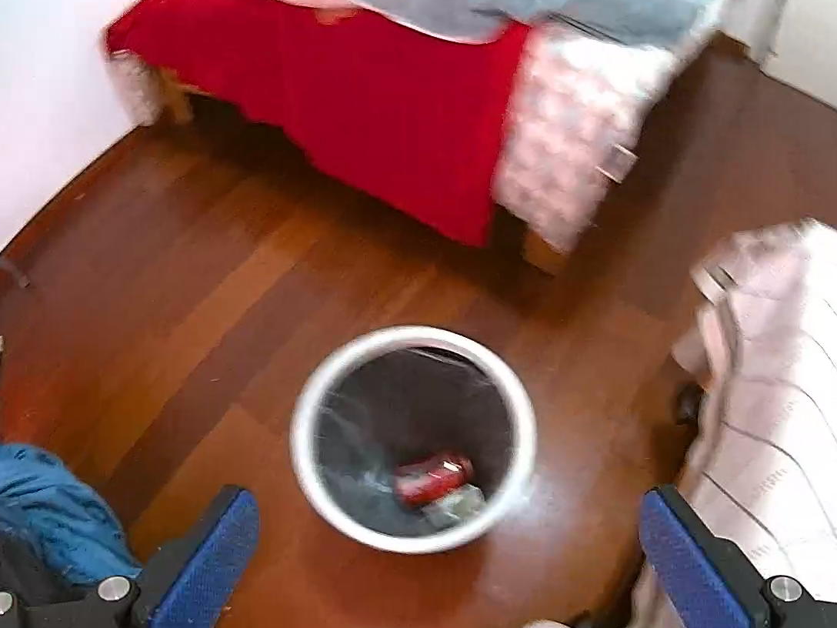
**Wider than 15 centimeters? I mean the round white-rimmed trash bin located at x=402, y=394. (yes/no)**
Yes

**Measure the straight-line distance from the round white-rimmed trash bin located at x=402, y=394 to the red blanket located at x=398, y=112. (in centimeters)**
I get 47.7 centimeters.

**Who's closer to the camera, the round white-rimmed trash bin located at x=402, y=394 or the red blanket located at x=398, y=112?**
It looks like the round white-rimmed trash bin is nearer.

